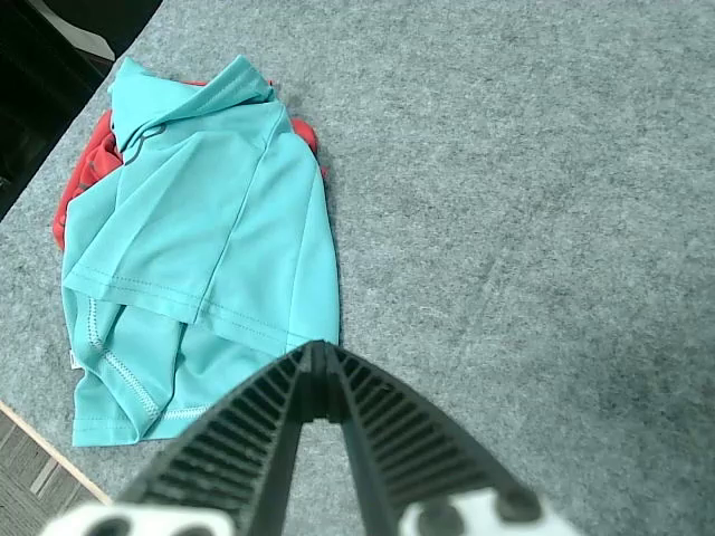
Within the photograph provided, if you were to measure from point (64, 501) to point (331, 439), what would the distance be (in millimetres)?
1012

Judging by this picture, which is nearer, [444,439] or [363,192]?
[444,439]

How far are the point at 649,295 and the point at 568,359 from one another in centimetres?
5.7

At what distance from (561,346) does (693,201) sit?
0.375 feet

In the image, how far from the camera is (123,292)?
1.039 ft

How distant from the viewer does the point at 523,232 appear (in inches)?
12.15

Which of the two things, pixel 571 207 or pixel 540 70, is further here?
pixel 540 70

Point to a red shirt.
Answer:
[84, 179]

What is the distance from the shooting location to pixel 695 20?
0.327 meters

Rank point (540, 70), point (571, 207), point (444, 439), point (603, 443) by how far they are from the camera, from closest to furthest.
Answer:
point (444, 439) < point (603, 443) < point (571, 207) < point (540, 70)

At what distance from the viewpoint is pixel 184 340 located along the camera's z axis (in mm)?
321

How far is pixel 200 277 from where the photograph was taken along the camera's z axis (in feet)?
1.048

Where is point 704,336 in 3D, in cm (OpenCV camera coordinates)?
(18.4, 3.6, 26.7)

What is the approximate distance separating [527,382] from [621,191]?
0.422ft

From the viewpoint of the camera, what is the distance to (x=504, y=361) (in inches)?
11.28

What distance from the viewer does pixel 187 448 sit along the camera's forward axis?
93 mm

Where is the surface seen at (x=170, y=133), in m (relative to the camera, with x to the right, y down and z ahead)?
(-0.121, -0.088, 0.330)

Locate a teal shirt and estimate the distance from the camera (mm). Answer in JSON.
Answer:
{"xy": [201, 223], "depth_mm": 323}

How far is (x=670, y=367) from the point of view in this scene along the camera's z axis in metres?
0.266
